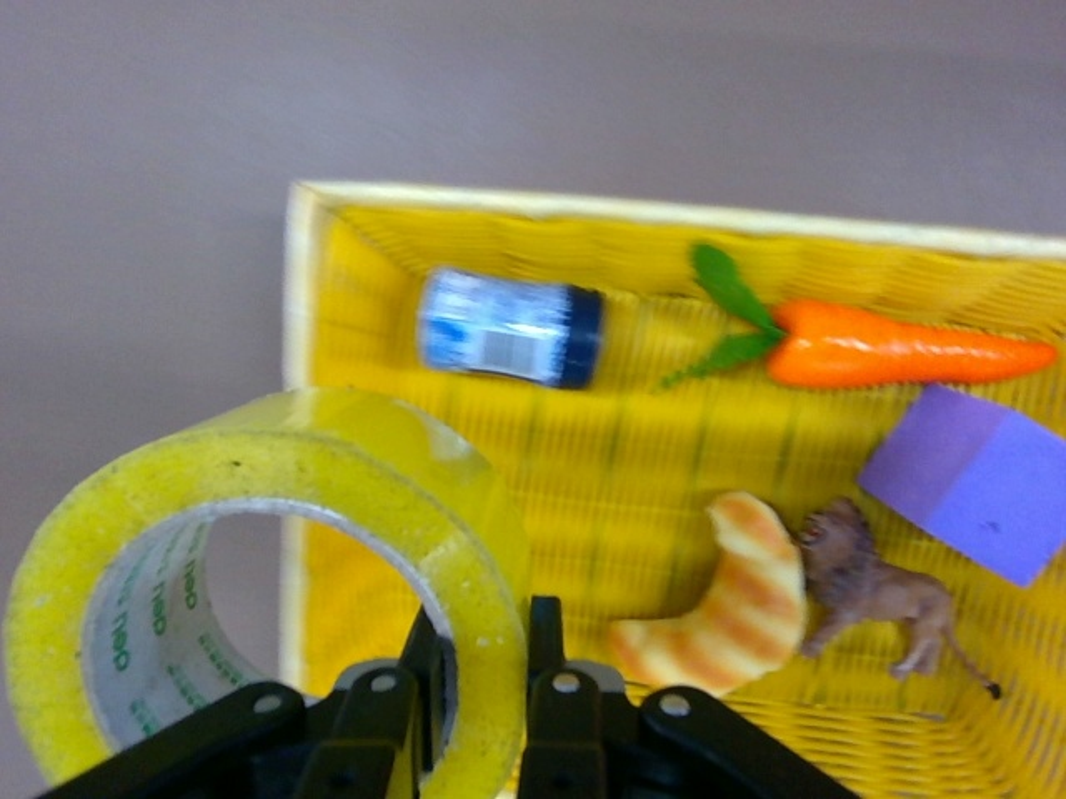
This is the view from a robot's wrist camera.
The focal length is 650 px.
Q: If this photo is mirrored horizontally, which side of the purple block at (975,483) will the jar be on, left or right?
[A] right
[B] left
A: A
Q: Reading the picture like a line of English text, which of the carrot or the tape would you reach last?
[A] the carrot
[B] the tape
A: A
Q: From the viewpoint of someone standing in front of the camera but facing toward the lens, on which side, left or right, does the purple block at (975,483) sit relative to the tape?
[A] left
[B] right
A: A
Q: Someone faces the lens and wants the carrot. Starting from the jar, which way should they reach, their right or left?
[A] left
[B] right
A: A
